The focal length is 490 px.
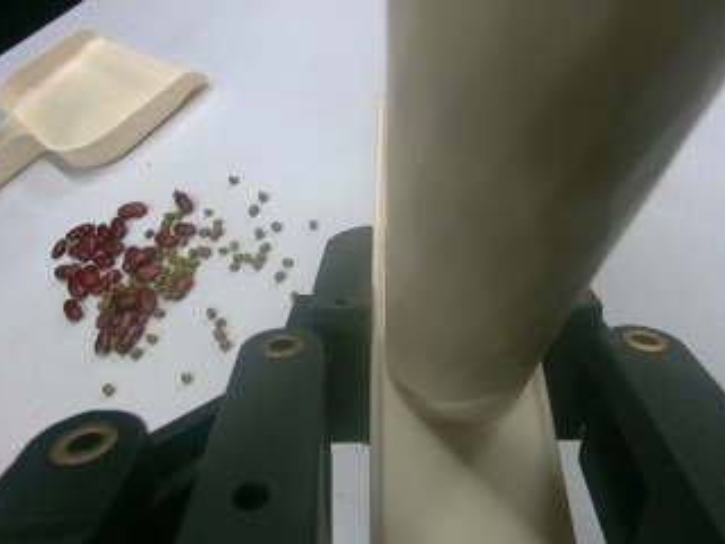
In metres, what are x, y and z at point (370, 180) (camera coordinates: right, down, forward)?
(0.004, -0.046, 0.245)

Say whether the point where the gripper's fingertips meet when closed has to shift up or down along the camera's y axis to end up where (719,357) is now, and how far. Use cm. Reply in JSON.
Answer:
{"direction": "down", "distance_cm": 2.1}

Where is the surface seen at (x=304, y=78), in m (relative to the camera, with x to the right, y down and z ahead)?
(-0.036, -0.124, 0.317)

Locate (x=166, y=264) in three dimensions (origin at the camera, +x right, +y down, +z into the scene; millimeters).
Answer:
(-98, -4, 255)

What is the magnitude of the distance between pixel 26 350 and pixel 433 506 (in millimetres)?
251

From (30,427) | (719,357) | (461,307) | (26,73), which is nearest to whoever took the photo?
(461,307)

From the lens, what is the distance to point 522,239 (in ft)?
0.158

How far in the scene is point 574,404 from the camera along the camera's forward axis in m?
0.082

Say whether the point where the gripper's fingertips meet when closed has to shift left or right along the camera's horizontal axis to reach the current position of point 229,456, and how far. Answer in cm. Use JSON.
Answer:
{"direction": "left", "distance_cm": 3.2}

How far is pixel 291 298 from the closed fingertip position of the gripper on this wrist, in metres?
0.116

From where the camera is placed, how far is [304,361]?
0.071 metres

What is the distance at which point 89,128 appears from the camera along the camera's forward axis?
1.183ft

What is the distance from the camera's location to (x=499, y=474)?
0.070 metres

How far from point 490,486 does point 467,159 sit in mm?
49

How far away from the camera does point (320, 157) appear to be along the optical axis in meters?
0.267

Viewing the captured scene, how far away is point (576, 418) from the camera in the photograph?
0.082 m

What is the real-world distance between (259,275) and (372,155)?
8.5cm

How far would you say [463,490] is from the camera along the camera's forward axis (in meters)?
0.069

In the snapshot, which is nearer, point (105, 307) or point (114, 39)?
point (105, 307)

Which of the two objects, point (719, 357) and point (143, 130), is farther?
point (143, 130)

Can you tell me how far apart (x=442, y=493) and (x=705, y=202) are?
0.179 metres

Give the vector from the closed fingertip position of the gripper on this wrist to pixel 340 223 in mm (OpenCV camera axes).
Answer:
(-27, -29, 123)

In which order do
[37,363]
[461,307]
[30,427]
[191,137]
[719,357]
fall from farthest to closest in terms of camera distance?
[191,137] > [37,363] > [30,427] > [719,357] > [461,307]

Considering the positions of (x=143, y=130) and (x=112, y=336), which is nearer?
(x=112, y=336)

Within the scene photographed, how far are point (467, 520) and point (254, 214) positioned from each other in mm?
210

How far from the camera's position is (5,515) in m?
0.050

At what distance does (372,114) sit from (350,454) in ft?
0.606
